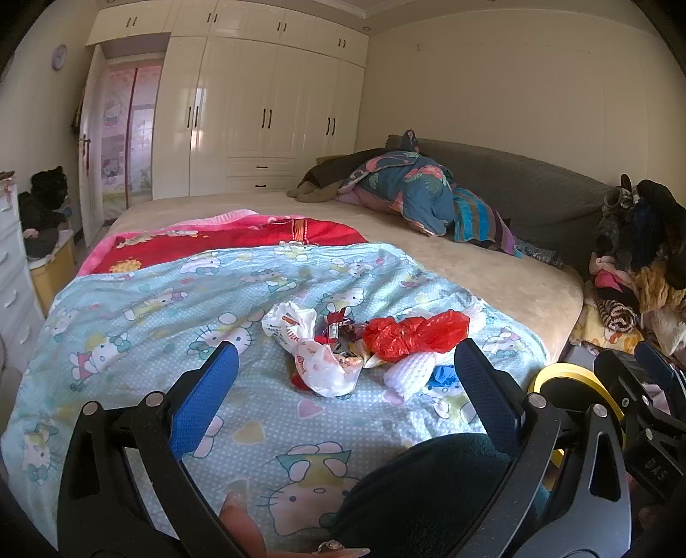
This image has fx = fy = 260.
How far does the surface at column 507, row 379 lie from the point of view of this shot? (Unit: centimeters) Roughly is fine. It's 7 cm away.
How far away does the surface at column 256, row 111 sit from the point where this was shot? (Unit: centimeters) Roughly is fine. It's roughly 227 cm from the lens.
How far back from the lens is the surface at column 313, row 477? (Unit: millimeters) The depth is 191 mm.
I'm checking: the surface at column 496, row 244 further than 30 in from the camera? yes
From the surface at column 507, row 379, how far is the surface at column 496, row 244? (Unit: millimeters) Looks like 1297 mm.
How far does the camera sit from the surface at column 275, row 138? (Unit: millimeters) Somewhere near 2520 mm.
